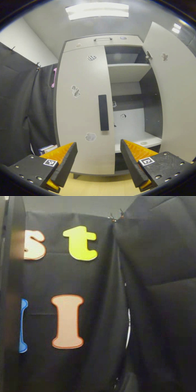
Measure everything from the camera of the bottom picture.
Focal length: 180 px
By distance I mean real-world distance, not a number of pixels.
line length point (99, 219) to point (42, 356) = 110.5 cm.
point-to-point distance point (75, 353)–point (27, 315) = 36.1 cm.
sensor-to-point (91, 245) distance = 113.2 cm.
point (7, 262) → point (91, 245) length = 82.0 cm.
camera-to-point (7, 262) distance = 37.6 cm.
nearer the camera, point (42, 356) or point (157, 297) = Point (157, 297).
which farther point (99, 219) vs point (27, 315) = Point (99, 219).
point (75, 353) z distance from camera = 93.9 cm.
